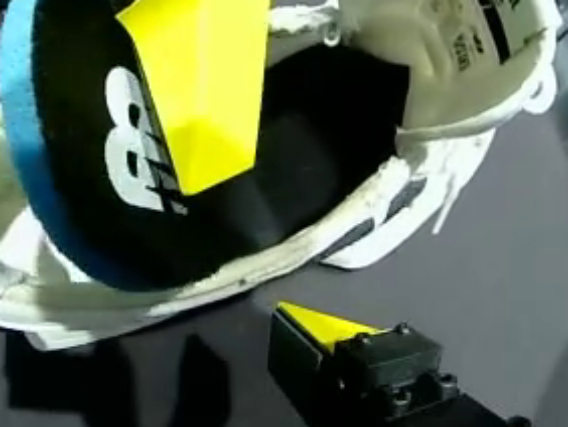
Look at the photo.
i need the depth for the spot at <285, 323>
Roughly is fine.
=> 11 cm.
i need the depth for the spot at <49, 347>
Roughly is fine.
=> 16 cm.
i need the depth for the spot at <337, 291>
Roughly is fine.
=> 21 cm.
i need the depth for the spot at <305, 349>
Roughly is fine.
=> 10 cm.
